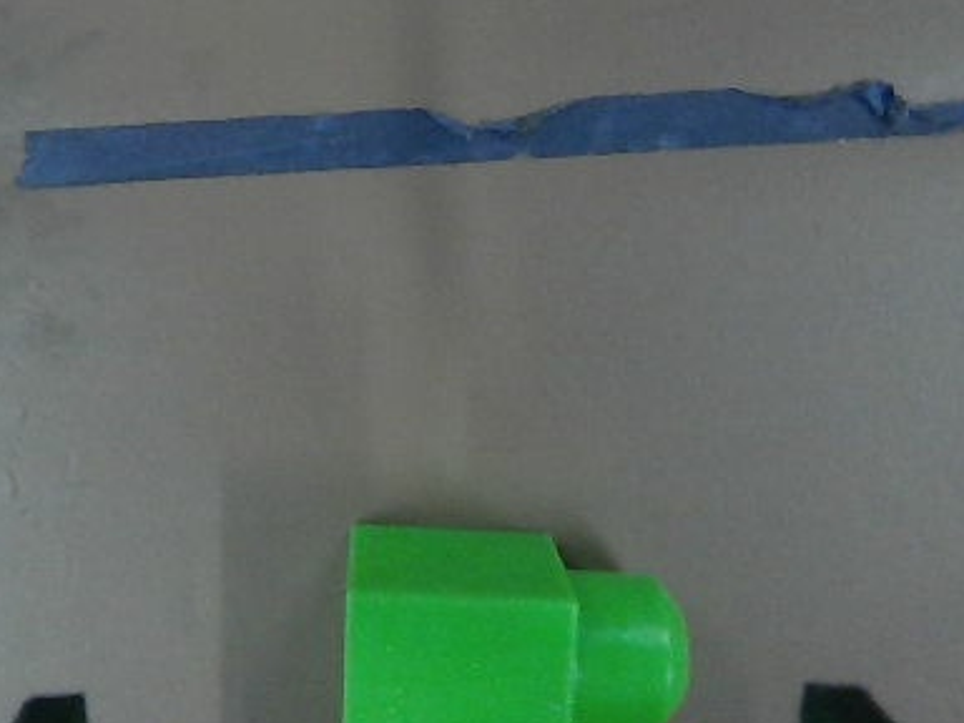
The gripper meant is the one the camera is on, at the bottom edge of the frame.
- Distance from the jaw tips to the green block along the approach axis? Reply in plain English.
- Roughly 28 millimeters ahead of the tips.
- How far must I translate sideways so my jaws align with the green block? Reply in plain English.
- From here, 13 millimeters right.
